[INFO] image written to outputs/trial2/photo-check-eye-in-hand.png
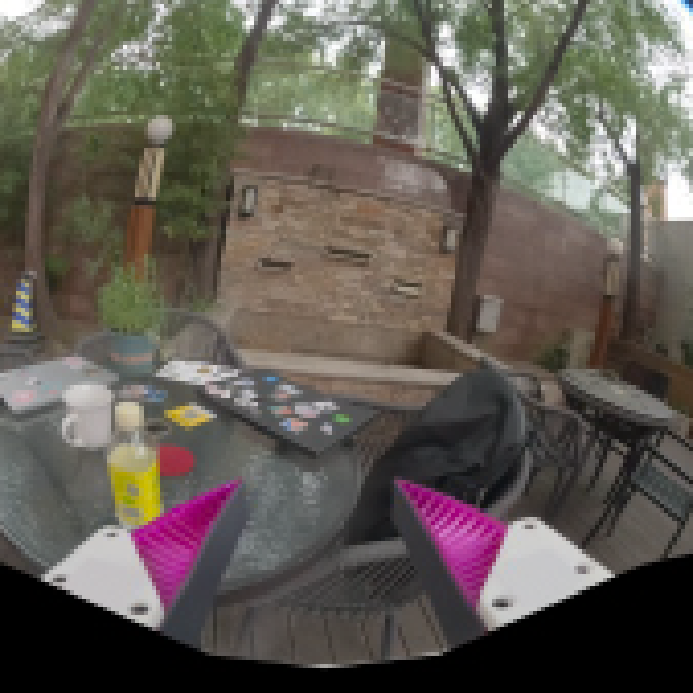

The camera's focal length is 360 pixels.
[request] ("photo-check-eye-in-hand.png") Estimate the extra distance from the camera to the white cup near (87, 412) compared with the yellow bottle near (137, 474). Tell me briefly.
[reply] 0.12 meters, approximately.
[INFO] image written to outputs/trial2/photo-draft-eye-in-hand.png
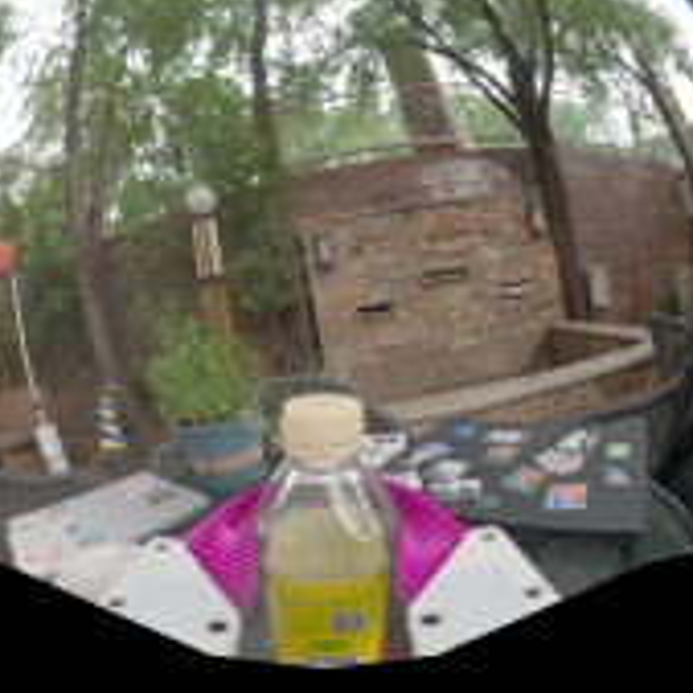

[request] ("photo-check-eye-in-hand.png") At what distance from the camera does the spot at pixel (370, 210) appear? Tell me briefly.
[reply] Looks like 3.48 meters.
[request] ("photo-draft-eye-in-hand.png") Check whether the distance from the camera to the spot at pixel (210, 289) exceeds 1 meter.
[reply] yes
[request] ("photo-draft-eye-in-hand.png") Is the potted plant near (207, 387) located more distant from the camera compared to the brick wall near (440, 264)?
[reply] no
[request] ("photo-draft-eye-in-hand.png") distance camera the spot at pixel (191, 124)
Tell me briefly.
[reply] It's roughly 2.45 meters from the lens.
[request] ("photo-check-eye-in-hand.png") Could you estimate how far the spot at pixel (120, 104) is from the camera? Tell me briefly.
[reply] About 2.17 meters from the camera.
